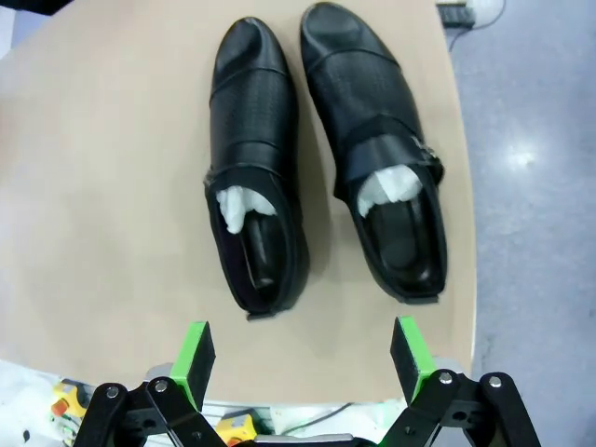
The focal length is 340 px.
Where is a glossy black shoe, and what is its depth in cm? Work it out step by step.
Position in the image: (264, 258)
Endpoints: (209, 170), (295, 164)
Size in pixels = sqrt((295 - 209)^2 + (170 - 164)^2) = 86 px
True size: about 6.8 cm
Depth = focal length * true size / size in pixels = 340 * 6.8 / 86 = 26.9 cm
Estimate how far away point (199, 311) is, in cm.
38.0
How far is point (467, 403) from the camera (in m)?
0.082
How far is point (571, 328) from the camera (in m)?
1.142
